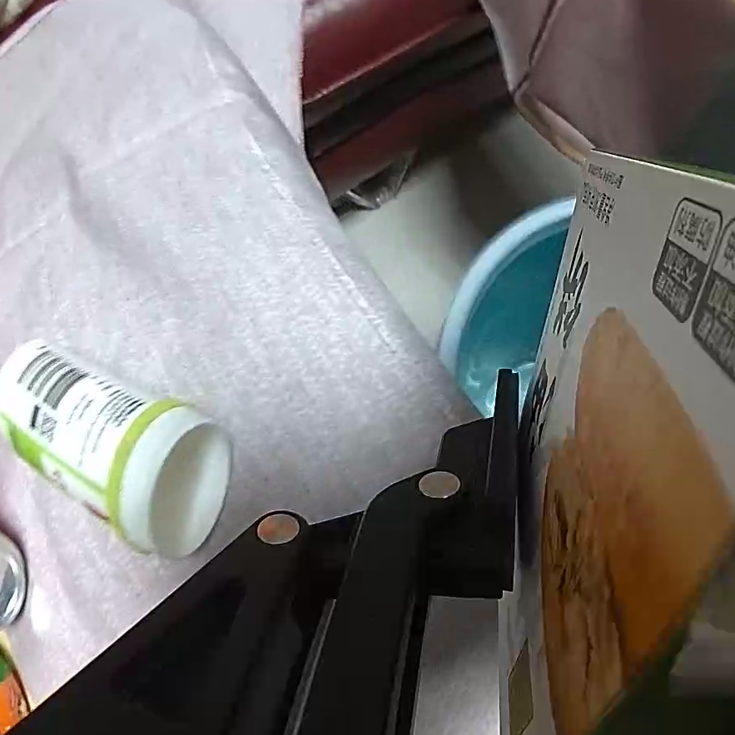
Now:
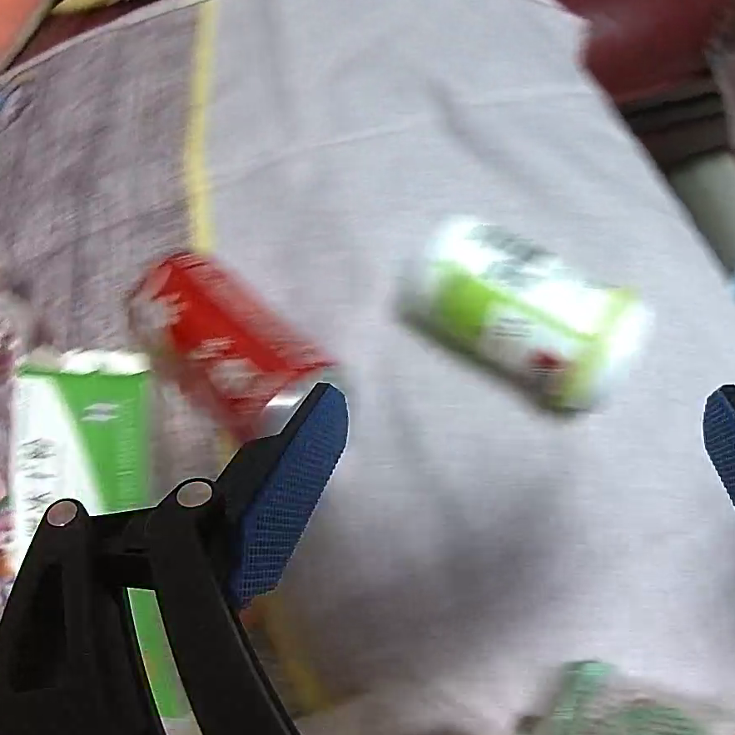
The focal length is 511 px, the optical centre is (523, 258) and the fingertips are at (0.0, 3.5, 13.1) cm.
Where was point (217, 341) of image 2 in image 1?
out of view
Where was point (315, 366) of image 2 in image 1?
out of view
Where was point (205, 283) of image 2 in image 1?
out of view
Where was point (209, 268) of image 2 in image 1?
out of view
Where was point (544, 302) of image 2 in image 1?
[66, 451]
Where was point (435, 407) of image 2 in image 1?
[81, 547]
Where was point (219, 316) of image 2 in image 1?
out of view
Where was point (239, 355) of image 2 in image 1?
out of view
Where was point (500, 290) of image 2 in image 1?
[40, 440]
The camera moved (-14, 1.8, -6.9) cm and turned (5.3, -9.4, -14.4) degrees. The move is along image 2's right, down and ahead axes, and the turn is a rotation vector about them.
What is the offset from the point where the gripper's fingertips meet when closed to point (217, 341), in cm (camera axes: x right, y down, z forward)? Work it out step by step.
Same point in image 1: out of view, so can't triangulate
Estimated depth ~ 15.2 cm
Right of the camera ~ -10.6 cm
Down from the camera ~ 2.9 cm
From the fingertips = (right, down, depth) - fingertips = (-10.6, 2.9, 15.2) - (0.0, 3.5, 13.1) = (-10.6, -0.6, 2.1) cm
Between the fingers? no
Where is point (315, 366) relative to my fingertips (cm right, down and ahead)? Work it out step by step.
Same point in image 1: out of view, so can't triangulate
Estimated depth ~ 16.3 cm
Right of the camera ~ -7.1 cm
Down from the camera ~ 3.7 cm
From the fingertips = (right, down, depth) - fingertips = (-7.1, 3.7, 16.3) - (0.0, 3.5, 13.1) = (-7.1, 0.2, 3.2) cm
Between the fingers? no
